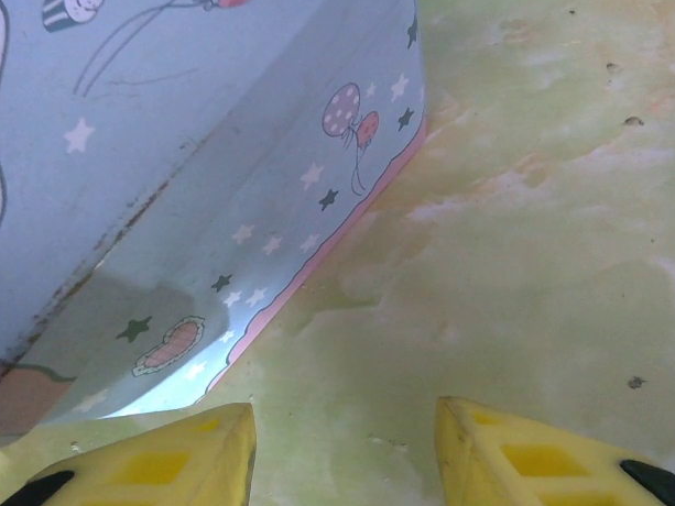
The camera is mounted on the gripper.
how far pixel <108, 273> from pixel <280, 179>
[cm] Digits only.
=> 3.6
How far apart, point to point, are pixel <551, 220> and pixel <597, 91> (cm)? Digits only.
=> 4.2
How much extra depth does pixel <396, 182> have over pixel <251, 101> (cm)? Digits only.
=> 6.6
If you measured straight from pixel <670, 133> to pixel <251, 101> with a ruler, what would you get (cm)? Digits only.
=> 11.7
